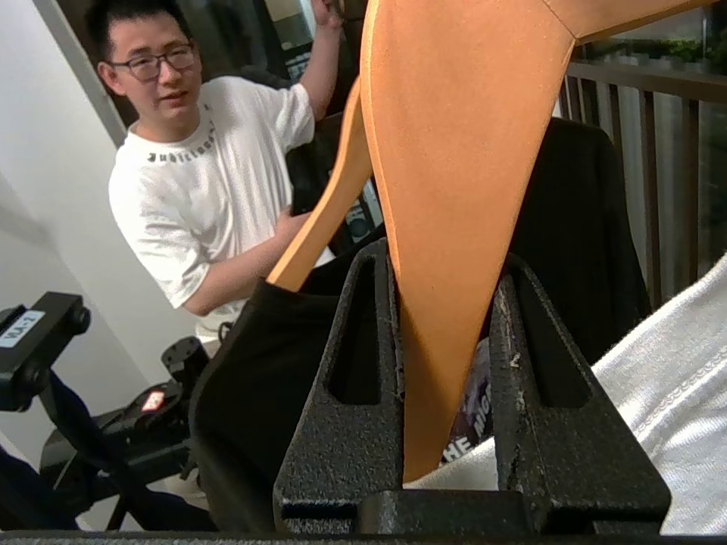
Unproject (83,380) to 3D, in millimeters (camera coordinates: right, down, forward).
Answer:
(-933, 360, 1683)

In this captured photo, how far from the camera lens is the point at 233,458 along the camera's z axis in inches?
12.69

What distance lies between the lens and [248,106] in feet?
4.42

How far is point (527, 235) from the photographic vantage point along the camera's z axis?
450mm

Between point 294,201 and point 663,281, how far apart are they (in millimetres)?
940

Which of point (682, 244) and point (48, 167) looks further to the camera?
point (48, 167)

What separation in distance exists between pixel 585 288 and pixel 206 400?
368mm

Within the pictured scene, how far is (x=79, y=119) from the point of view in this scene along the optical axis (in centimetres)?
153.1

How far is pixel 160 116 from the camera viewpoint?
1151 millimetres

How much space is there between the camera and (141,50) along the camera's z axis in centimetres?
106.7

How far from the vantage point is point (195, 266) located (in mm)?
1192

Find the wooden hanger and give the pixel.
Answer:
(469,151)

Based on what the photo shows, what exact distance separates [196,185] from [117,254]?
670mm

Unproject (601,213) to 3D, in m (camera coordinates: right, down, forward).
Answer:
(0.237, -0.059, 0.469)

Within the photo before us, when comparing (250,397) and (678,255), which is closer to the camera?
(250,397)

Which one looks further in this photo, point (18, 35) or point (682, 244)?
point (18, 35)

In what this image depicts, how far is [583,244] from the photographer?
0.47m

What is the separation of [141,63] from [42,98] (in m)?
0.65
